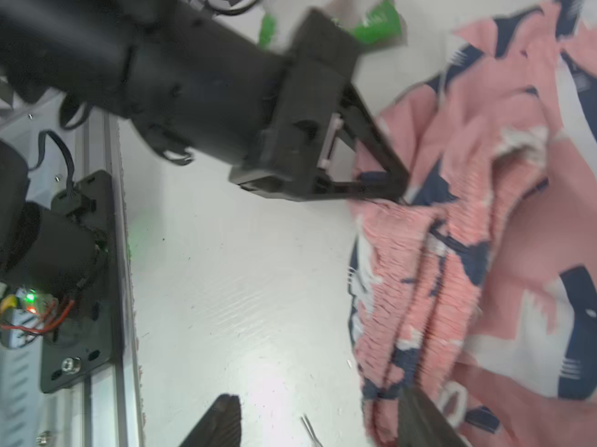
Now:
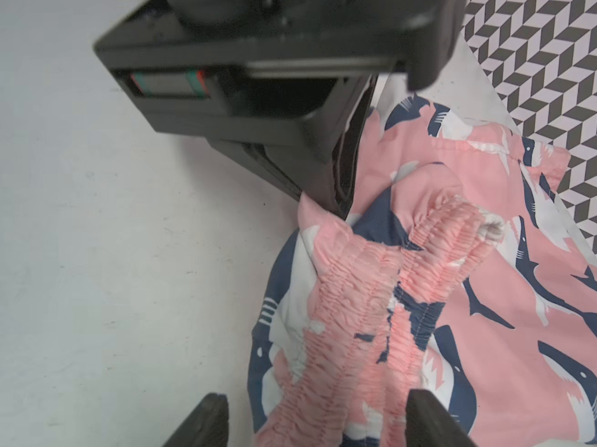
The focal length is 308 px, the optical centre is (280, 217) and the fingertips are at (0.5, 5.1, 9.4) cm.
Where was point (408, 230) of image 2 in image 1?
[451, 184]
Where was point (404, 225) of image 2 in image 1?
[449, 181]
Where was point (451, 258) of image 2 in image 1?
[480, 198]
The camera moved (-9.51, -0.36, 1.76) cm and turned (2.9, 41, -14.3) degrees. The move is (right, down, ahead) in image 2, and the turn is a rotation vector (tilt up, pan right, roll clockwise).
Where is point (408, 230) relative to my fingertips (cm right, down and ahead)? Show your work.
Match in image 1: (451, 184)
Lens distortion: small
Corrected for the turn = (451, 184) rotated by (-2.9, -41, 14.3) degrees = (217, 215)
Shift in x = 217 - 408 = -191 px
Pixels from centre = 217 - 280 = -63 px
Depth = (focal length × move right - pixels from centre × move ahead) / shift = (308 × (-9.51) - (-63) × 1.76) / (-191) = (-2929.08 - (-110.88)) / (-191) = -2818.2 / (-191) = 14.8 cm
Right of the camera = (x - centre x) × depth / focal length = (408 - 280) × 14.8 / 308 = 6.2 cm
Down from the camera = (y - centre y) × depth / focal length = (230 - 217) × 14.8 / 308 = 0.6 cm
Offset = (right, down, depth) - fingertips = (6.2, 0.6, 14.8) - (0.5, 5.1, 9.4) = (5.7, -4.5, 5.4) cm
Between the fingers? no
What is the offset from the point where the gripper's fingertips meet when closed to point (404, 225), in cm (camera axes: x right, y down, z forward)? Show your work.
Match in image 1: (449, 181)
Lens distortion: small
Corrected for the turn = (449, 181) rotated by (-2.9, -41, 14.3) degrees = (216, 212)
Shift in x = 216 - 404 = -188 px
Pixels from centre = 216 - 280 = -64 px
Depth = (focal length × move right - pixels from centre × move ahead) / shift = (308 × (-9.51) - (-64) × 1.76) / (-188) = (-2929.08 - (-112.64)) / (-188) = -2816.44 / (-188) = 15.0 cm
Right of the camera = (x - centre x) × depth / focal length = (404 - 280) × 15.0 / 308 = 6.0 cm
Down from the camera = (y - centre y) × depth / focal length = (225 - 217) × 15.0 / 308 = 0.4 cm
Offset = (right, down, depth) - fingertips = (6.0, 0.4, 15.0) - (0.5, 5.1, 9.4) = (5.5, -4.7, 5.6) cm
Between the fingers? no
